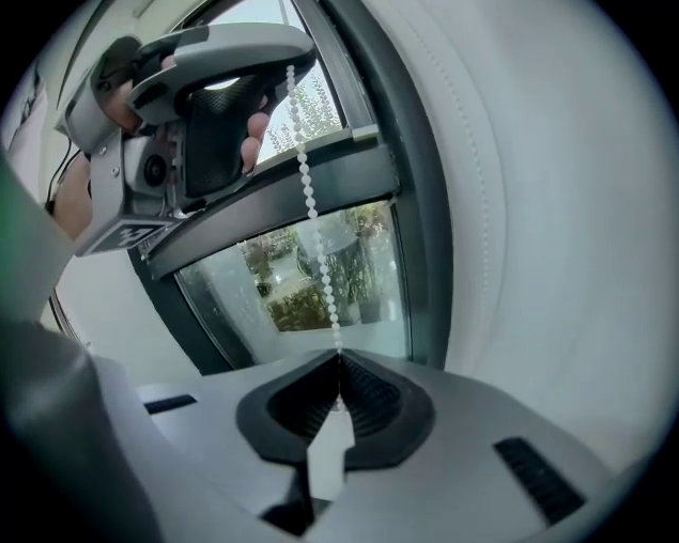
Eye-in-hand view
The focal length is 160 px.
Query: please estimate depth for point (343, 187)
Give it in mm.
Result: 203 mm
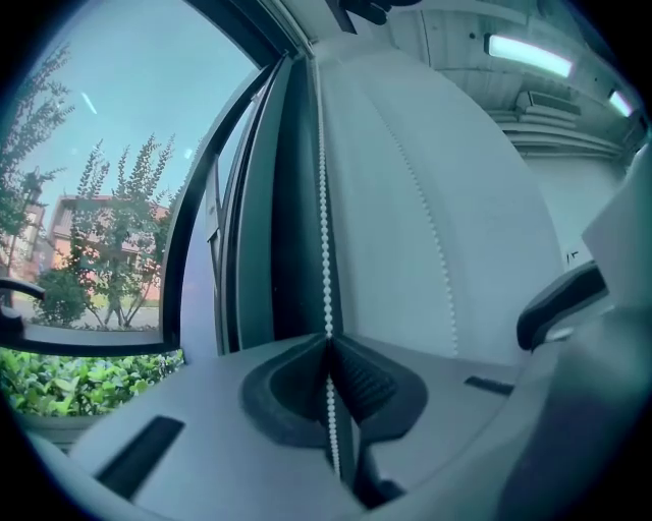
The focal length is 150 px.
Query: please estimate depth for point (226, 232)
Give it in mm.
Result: 105 mm
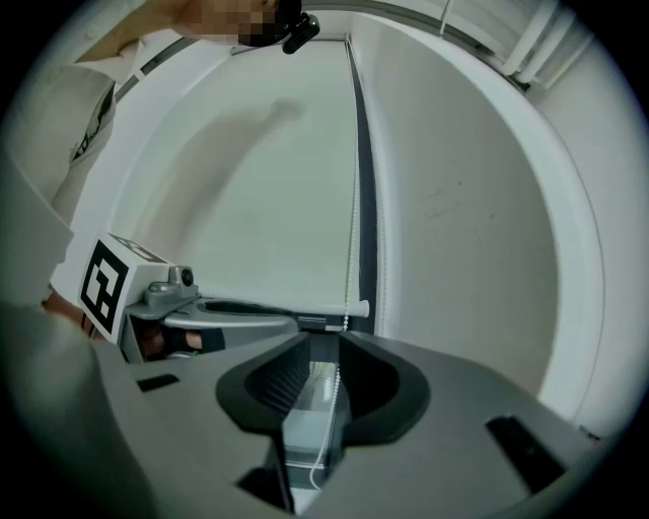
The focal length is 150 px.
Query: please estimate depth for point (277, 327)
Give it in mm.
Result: 112 mm
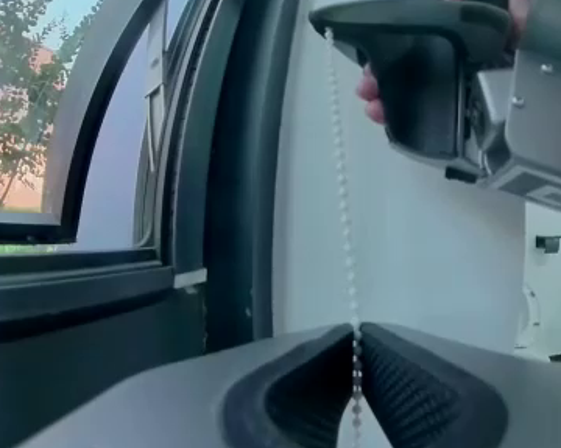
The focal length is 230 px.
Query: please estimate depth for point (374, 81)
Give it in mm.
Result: 118 mm
